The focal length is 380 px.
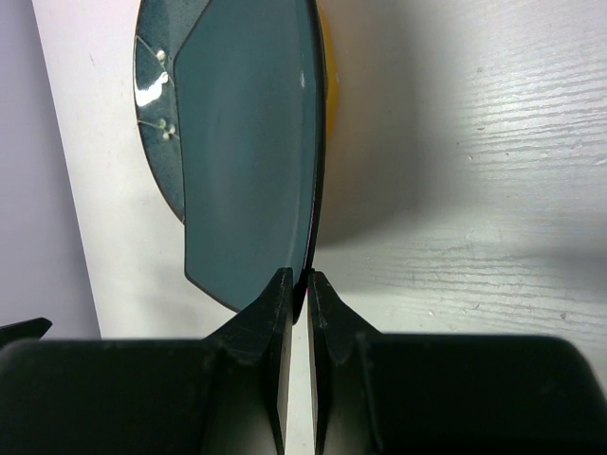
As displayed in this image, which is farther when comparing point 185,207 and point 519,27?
point 185,207

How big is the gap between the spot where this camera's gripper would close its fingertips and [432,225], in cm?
8.5

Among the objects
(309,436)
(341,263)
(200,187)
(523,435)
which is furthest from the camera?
(309,436)

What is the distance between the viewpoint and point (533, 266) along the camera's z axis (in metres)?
0.165

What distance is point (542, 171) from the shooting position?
156 millimetres

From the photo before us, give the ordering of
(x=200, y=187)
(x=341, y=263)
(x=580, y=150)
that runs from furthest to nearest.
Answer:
(x=200, y=187)
(x=341, y=263)
(x=580, y=150)

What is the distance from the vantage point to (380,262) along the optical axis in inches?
8.68

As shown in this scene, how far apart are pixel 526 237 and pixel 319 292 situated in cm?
10.8

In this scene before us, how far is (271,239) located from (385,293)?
0.246ft

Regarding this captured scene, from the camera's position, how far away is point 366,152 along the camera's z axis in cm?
21.4

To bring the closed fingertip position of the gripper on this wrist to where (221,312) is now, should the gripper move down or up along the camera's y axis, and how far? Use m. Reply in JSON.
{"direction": "down", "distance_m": 0.061}

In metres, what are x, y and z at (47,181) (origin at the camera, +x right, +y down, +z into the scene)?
(-0.427, -0.075, 0.626)

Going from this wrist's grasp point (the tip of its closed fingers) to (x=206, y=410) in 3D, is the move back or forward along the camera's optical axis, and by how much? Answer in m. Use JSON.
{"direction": "back", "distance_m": 0.112}

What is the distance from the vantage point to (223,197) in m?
0.249

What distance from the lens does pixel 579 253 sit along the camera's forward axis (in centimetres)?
15.2

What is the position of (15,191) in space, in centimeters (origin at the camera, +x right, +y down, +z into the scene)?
(-45.9, -5.7, 59.6)

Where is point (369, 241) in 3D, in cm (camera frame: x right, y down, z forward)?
(4.1, 0.9, 22.3)

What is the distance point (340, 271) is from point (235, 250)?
68 millimetres

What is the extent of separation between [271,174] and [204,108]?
8.6 cm

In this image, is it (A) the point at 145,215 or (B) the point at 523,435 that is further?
(A) the point at 145,215

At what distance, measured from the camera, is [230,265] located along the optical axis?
23.8 centimetres

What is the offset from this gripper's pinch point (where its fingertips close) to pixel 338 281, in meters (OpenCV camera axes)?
(0.025, 0.015, 0.097)

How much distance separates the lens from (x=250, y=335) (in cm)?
8.2

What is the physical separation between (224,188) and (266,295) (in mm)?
148

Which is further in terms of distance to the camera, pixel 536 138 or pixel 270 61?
pixel 270 61

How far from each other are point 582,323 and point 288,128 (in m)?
0.160

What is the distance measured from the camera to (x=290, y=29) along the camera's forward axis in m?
0.182
